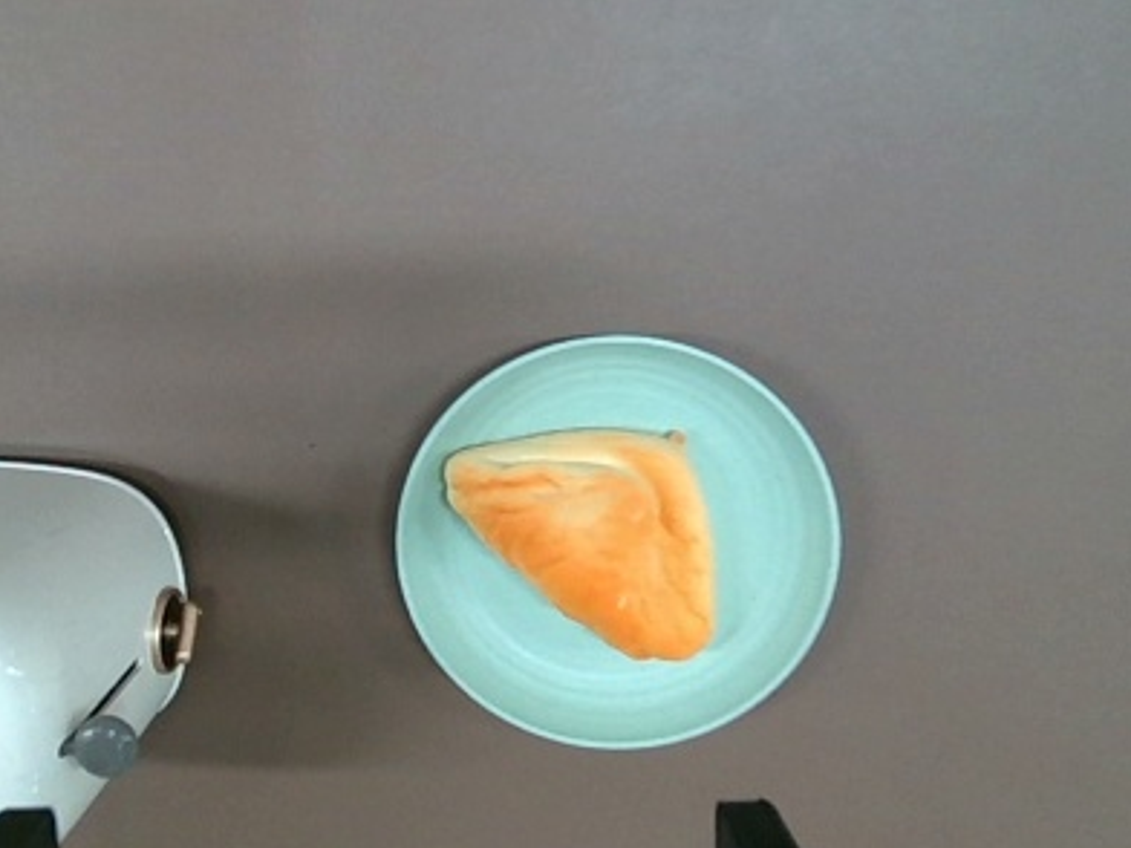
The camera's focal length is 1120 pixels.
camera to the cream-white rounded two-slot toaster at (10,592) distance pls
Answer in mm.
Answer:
about 413 mm
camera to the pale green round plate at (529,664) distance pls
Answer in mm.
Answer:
about 538 mm
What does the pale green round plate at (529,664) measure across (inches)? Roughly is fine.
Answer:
about 8 in
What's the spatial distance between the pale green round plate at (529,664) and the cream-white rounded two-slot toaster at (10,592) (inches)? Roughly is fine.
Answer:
about 10 in
